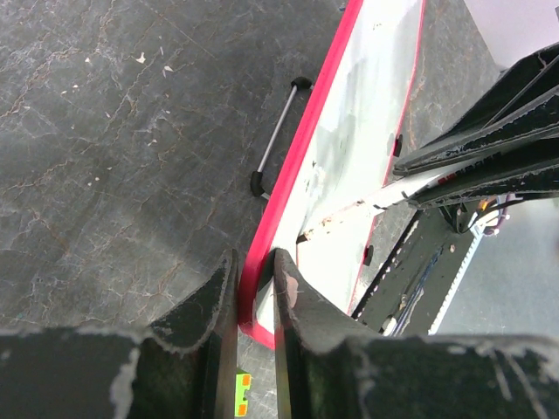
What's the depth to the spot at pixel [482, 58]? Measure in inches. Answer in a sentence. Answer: Seen from the camera, the spot at pixel [482, 58] lies at a depth of 27.9 inches.
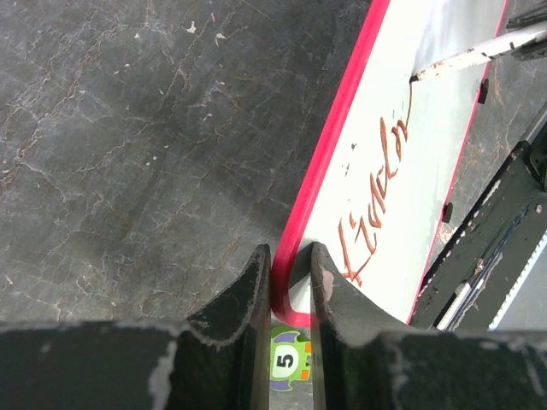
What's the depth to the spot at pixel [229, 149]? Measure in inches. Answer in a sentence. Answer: Seen from the camera, the spot at pixel [229, 149] lies at a depth of 13.2 inches.
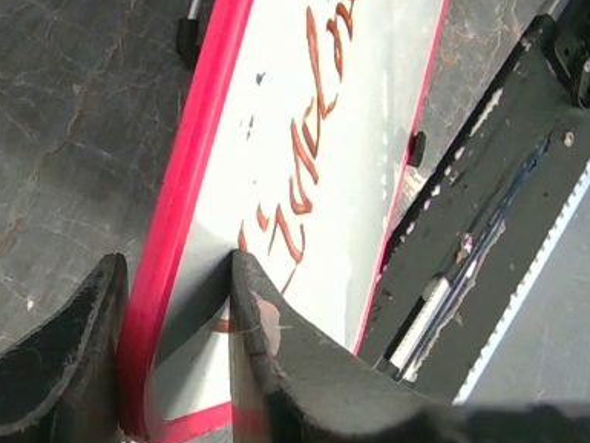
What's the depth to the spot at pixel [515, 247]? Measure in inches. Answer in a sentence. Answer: Seen from the camera, the spot at pixel [515, 247] lies at a depth of 20.2 inches.
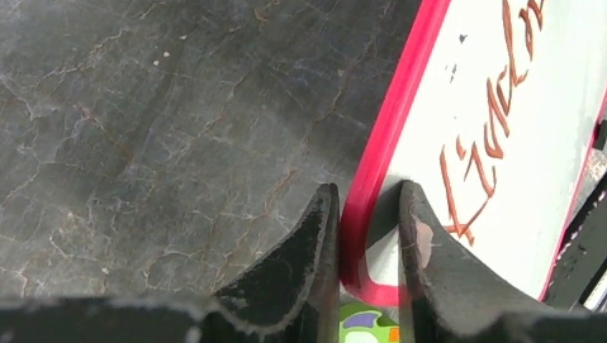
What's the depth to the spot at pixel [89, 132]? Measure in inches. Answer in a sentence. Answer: Seen from the camera, the spot at pixel [89, 132] lies at a depth of 12.0 inches.
